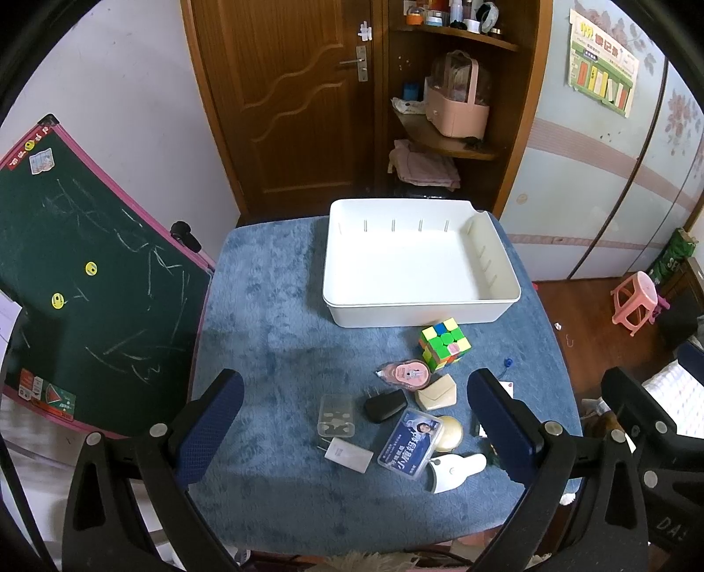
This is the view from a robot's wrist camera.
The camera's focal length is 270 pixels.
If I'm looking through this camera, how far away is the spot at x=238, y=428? 34.8cm.
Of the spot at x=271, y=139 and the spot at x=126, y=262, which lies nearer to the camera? The spot at x=126, y=262.
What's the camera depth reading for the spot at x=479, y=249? 51.0cm.
